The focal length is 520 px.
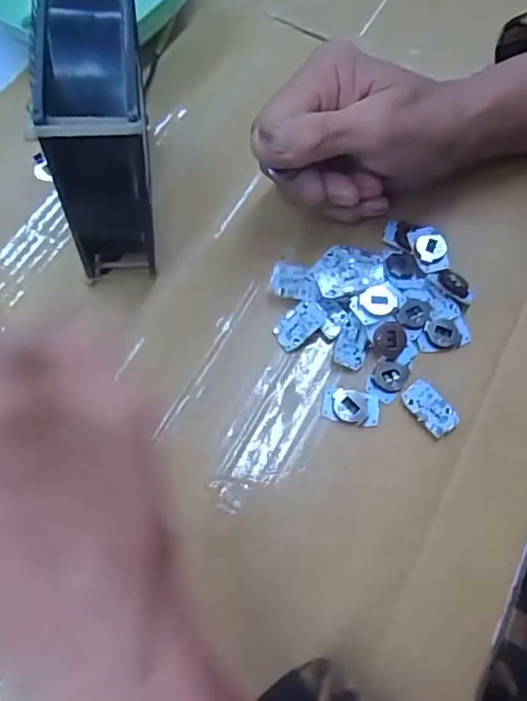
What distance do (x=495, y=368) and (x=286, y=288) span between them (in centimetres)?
13.1

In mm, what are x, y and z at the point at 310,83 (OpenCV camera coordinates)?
(23, -131, 257)

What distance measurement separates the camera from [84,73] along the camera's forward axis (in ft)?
0.70

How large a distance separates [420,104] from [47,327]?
23.5cm

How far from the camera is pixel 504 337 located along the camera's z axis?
0.31 metres

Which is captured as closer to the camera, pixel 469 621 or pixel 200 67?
pixel 469 621

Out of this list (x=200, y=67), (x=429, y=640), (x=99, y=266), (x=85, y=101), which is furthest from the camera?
(x=200, y=67)

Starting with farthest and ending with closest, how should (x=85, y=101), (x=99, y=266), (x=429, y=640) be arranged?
(x=99, y=266)
(x=429, y=640)
(x=85, y=101)

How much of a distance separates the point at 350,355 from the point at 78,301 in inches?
6.29

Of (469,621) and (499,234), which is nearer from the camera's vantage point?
(469,621)

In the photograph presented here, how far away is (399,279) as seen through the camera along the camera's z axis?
0.978ft

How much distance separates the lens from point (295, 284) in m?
0.29

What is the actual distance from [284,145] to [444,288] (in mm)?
124

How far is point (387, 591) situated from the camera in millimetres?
271

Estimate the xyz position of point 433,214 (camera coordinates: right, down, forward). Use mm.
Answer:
(106, -85, 326)

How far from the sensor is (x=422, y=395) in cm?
27.9

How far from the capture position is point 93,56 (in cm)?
21.7

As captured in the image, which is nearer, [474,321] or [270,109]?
[270,109]

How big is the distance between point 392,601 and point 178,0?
39.9 cm

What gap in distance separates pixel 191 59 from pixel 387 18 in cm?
22.6

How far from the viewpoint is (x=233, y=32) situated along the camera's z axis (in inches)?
15.08

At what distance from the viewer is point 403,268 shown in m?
0.30

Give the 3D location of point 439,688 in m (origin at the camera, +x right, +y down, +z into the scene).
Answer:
(0.081, 0.157, 0.243)
